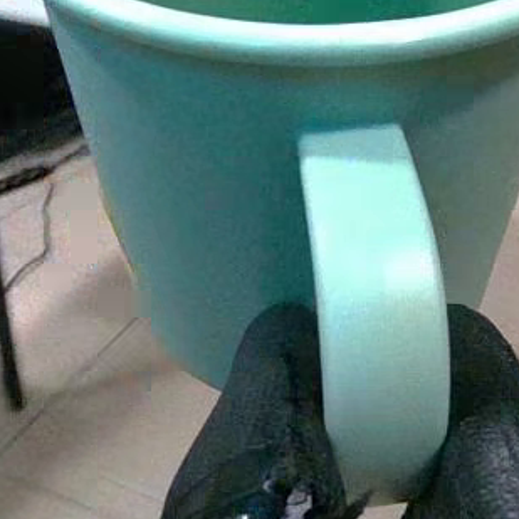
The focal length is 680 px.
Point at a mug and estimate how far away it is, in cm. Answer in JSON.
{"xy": [309, 71], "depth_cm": 7.1}
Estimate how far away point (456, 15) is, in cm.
7.1
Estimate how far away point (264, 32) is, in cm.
6.9
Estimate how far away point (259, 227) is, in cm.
9.0
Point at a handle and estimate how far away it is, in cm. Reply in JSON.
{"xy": [382, 306], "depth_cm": 6.4}
